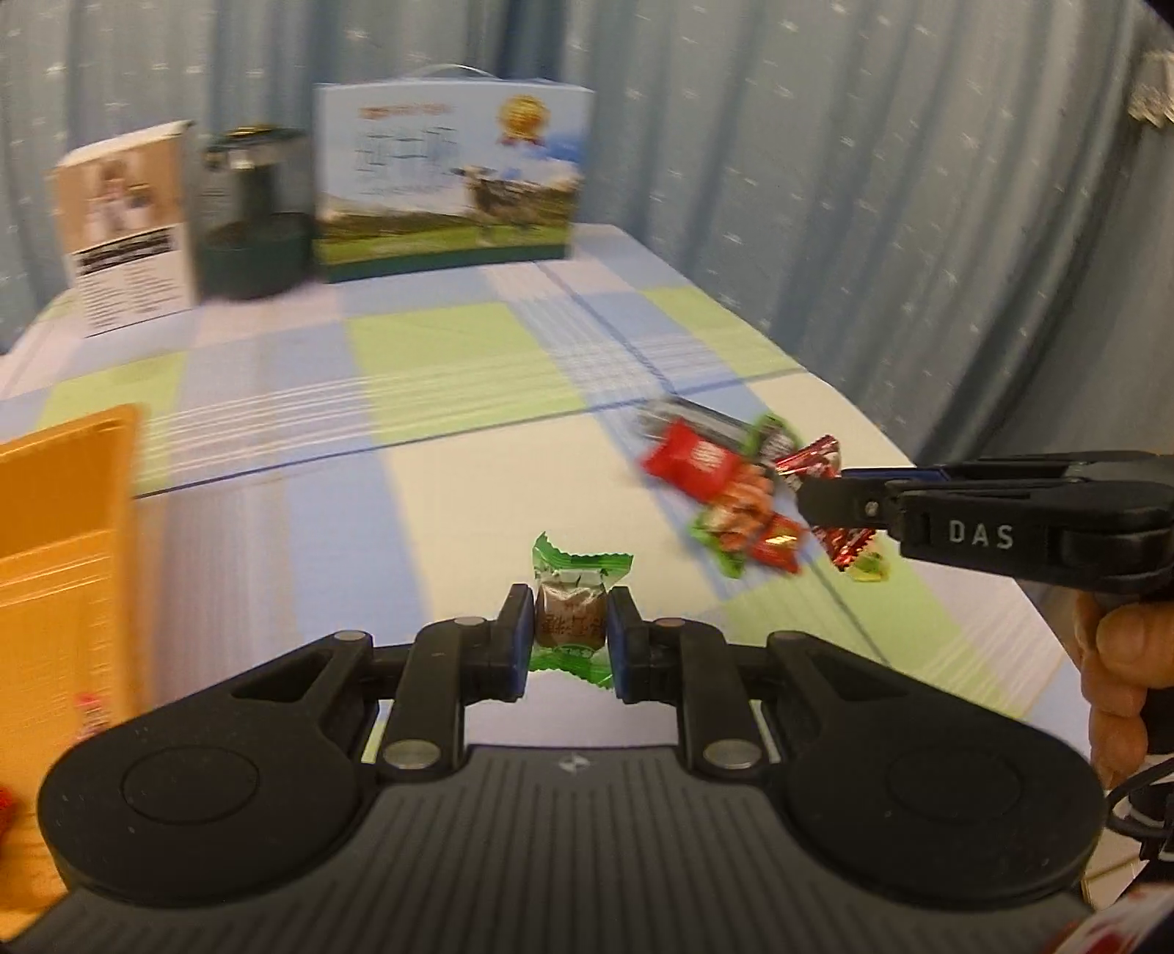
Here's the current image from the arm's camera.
**Does the red packet at (687,461) have a width larger than 6 centimeters? Yes or no?**
no

**Okay, and how long is the red packet at (687,461)? (Unit: centimetres)**
4.7 centimeters

**What distance is the red packet at (687,461) from the camera at? (Unit: centimetres)**
33.0 centimeters

